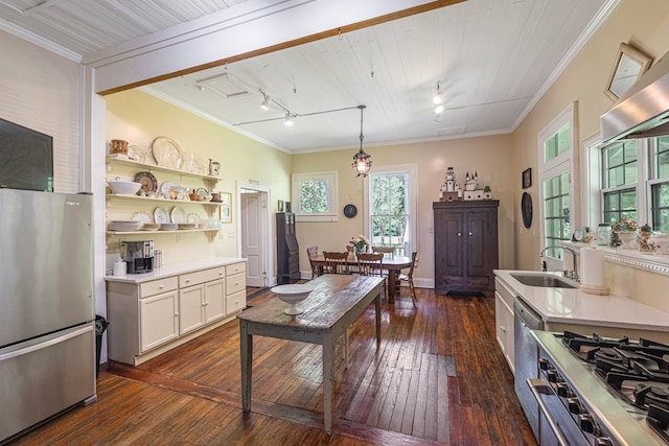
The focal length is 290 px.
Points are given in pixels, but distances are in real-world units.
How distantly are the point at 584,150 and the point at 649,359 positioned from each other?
2.39 metres

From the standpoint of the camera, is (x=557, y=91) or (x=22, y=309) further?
(x=557, y=91)

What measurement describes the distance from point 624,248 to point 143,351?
4156 millimetres

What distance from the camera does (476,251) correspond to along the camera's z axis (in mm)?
5223

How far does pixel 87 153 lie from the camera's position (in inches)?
111

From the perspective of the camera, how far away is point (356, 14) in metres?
1.89

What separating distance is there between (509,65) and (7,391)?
5.08m

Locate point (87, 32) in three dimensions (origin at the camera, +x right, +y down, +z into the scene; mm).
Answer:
(-2125, -1635, 2498)

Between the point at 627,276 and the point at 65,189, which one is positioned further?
the point at 65,189

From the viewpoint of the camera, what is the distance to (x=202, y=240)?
4.31 metres

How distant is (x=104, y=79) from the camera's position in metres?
2.79

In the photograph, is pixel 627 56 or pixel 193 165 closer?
pixel 627 56

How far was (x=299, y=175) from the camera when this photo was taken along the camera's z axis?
6953mm

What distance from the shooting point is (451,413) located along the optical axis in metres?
2.14

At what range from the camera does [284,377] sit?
105 inches

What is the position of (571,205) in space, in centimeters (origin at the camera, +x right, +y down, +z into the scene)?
(245, -18, 301)

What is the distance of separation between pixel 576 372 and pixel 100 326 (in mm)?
3566

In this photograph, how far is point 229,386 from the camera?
8.27 ft

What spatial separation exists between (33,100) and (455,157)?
6036 millimetres

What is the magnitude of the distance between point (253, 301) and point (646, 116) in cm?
503

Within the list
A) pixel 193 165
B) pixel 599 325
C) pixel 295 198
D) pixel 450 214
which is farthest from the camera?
pixel 295 198

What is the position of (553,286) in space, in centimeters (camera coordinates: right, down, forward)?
(206, 60, 273)

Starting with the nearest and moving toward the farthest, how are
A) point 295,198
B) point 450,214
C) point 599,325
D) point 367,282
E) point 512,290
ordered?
point 599,325 < point 512,290 < point 367,282 < point 450,214 < point 295,198
